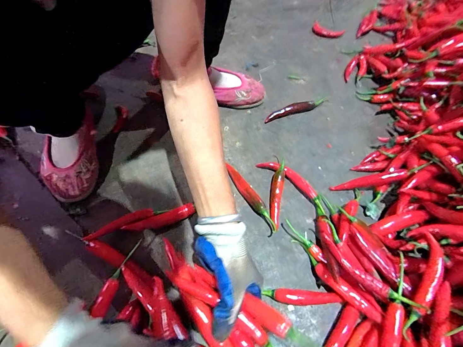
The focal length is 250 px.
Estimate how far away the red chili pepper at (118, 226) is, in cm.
41.1
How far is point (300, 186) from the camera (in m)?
0.44
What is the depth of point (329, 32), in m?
0.71
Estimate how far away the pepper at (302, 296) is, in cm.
35.3
